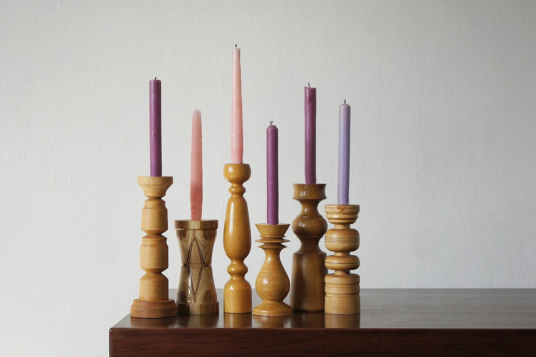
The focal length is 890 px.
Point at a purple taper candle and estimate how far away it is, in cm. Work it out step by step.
Position in the image: (344, 154)
Edge pixels: (344, 99), (344, 204)
Size in the image = 204 - 99 = 105 px
Real size ≈ 18.2 cm
Distance = focal length * real size / size in the image = 890 * 18.2 / 105 = 154.3 cm
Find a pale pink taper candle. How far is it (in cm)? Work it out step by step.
Position in the image: (236, 112)
Edge pixels: (235, 46), (236, 163)
Size in the image = sqrt((236 - 235)^2 + (163 - 46)^2) = 117 px
Real size ≈ 20.3 cm
Distance = focal length * real size / size in the image = 890 * 20.3 / 117 = 154.4 cm
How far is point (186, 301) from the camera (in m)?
1.536
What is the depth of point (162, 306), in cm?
149.7
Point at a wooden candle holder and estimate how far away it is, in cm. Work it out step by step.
Position in the image: (237, 240)
Edge pixels: (236, 163), (237, 312)
Size in the image = sqrt((237 - 236)^2 + (312 - 163)^2) = 149 px
Real size ≈ 25.7 cm
Distance = focal length * real size / size in the image = 890 * 25.7 / 149 = 153.5 cm
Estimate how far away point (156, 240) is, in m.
1.510
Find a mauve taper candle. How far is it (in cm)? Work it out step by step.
Position in the image: (196, 168)
Edge pixels: (195, 219), (196, 109)
Size in the image = sqrt((196 - 195)^2 + (219 - 109)^2) = 110 px
Real size ≈ 19.8 cm
Distance = focal length * real size / size in the image = 890 * 19.8 / 110 = 160.2 cm
